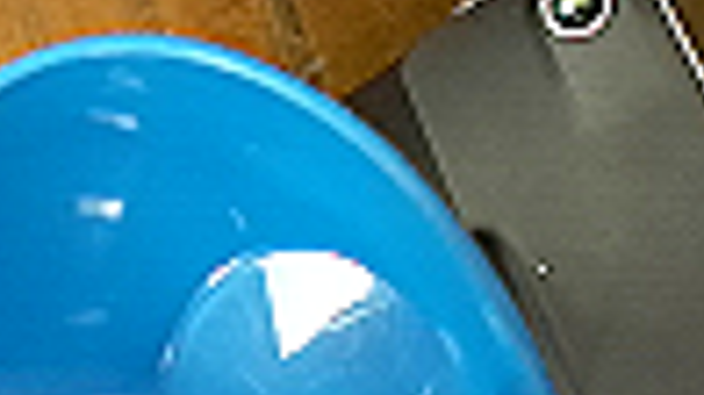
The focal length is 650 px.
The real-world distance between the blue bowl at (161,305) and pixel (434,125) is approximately 407 millimeters.
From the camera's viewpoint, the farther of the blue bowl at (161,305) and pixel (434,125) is pixel (434,125).
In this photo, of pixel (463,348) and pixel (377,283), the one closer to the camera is pixel (463,348).
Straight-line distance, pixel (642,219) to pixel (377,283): 351 millimeters.
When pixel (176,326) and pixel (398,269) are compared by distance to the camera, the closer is pixel (398,269).
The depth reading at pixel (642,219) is 460 millimeters.
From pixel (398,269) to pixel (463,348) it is 25 millimeters.
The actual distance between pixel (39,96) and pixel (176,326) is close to 86 millimeters.
